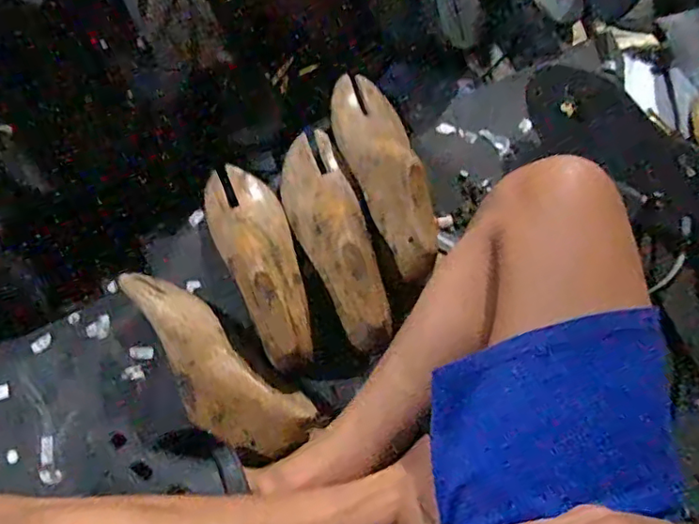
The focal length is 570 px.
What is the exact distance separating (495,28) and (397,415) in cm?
46.2

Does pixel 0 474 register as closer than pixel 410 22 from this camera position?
Yes

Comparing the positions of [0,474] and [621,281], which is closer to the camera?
[621,281]

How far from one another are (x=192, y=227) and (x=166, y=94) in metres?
0.140

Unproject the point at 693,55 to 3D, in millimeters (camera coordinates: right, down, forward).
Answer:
(368, -220, 604)

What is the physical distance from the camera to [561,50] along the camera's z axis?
0.667 metres

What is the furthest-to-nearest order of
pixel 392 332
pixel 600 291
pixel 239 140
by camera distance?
pixel 239 140 → pixel 392 332 → pixel 600 291

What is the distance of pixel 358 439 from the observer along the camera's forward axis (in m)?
0.494

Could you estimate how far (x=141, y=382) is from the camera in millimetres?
578

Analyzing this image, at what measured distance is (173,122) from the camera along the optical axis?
0.589 metres

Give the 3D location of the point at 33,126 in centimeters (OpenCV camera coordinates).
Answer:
(-30.4, -13.0, 54.3)

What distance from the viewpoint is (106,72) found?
552mm

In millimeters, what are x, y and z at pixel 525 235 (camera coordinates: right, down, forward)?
(142, -22, 456)

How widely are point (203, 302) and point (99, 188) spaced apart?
16.1 cm

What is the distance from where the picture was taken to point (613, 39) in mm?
689

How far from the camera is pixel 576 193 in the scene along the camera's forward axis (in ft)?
1.499

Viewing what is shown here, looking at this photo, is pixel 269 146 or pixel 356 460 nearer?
pixel 356 460

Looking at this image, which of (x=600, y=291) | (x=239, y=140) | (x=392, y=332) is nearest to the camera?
(x=600, y=291)

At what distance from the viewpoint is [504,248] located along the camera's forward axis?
460 millimetres

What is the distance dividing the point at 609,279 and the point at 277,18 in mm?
411

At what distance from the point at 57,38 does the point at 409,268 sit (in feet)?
1.282

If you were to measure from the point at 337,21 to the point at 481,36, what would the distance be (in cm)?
17.6

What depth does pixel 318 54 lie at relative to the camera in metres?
0.613
